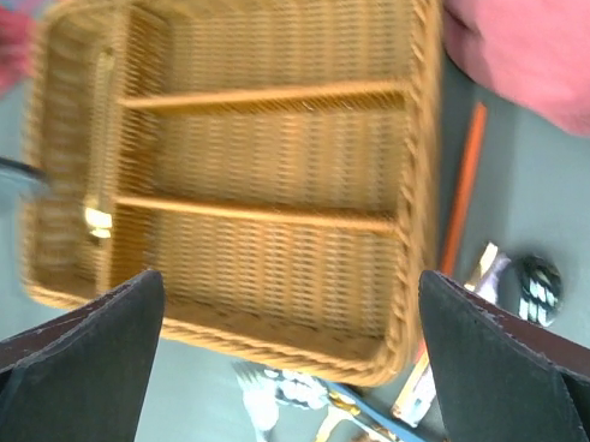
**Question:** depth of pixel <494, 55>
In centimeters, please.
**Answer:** 29.0 cm

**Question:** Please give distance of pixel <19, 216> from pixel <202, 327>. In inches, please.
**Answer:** 13.7 in

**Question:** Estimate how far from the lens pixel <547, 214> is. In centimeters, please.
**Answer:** 30.2 cm

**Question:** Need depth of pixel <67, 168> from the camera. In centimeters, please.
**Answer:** 49.1 cm

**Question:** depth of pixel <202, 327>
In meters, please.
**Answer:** 0.365 m

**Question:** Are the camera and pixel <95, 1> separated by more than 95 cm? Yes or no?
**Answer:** no

